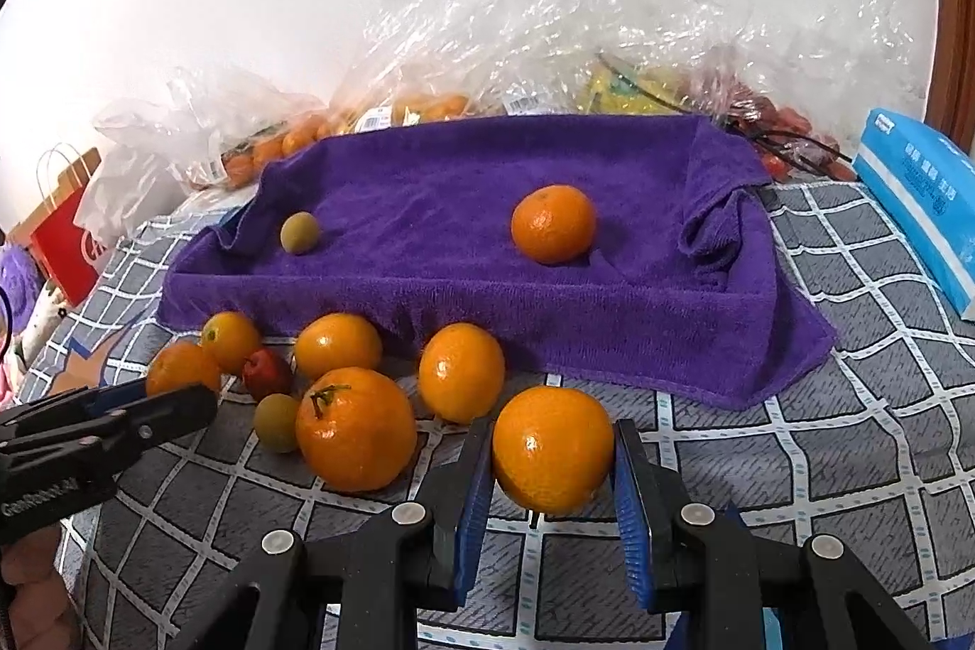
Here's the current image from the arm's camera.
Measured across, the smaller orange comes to 30 mm.
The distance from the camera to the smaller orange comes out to 98 mm.
